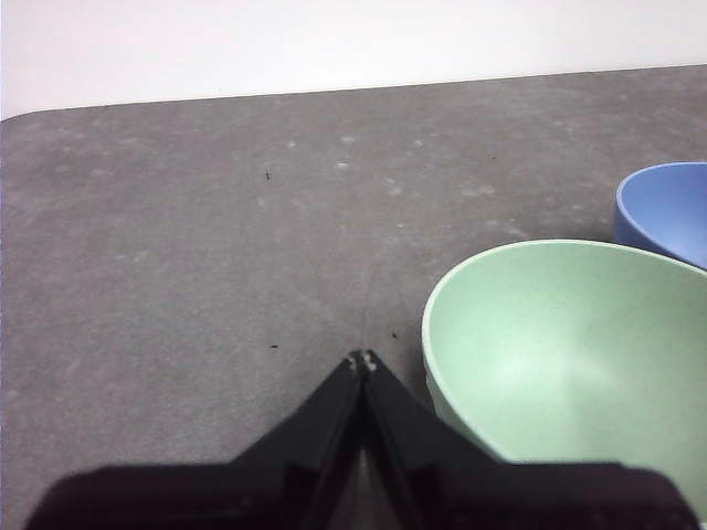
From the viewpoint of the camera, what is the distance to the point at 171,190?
48.9cm

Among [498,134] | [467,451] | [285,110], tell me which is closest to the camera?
[467,451]

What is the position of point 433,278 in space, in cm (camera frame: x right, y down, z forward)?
(5.2, 1.0, 36.2)

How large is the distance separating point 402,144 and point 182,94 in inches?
14.01

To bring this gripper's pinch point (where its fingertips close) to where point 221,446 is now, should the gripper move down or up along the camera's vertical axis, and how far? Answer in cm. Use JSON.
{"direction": "down", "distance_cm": 6.4}

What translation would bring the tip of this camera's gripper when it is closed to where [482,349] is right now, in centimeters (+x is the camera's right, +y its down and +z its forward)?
(6.1, 1.6, 12.3)

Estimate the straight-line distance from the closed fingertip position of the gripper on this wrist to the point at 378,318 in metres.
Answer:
0.196

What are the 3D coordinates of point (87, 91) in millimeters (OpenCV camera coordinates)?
(-382, -243, 702)

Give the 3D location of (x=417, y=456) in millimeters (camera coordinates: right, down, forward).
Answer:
(9, 30, 79)

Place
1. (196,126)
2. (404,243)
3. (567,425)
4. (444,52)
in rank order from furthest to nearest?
(444,52), (196,126), (404,243), (567,425)

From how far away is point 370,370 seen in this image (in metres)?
0.116

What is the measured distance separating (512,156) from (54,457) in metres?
0.476

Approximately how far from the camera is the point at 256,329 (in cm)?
32.3

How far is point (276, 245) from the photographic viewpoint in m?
0.404

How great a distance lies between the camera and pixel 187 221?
439mm

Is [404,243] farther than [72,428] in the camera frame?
Yes

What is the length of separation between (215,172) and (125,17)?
31.0cm

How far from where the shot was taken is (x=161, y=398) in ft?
0.915

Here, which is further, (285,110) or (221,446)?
(285,110)

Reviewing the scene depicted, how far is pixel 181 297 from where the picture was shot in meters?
0.352

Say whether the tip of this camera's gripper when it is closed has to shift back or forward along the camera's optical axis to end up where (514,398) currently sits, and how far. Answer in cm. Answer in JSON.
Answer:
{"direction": "forward", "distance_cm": 12.4}

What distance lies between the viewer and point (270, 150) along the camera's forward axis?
1.859 feet

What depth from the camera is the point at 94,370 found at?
29.7 cm

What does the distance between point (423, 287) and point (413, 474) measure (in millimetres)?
287

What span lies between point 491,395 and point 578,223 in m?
0.227

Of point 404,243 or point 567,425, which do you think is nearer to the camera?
point 567,425

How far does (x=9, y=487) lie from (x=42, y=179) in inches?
14.78
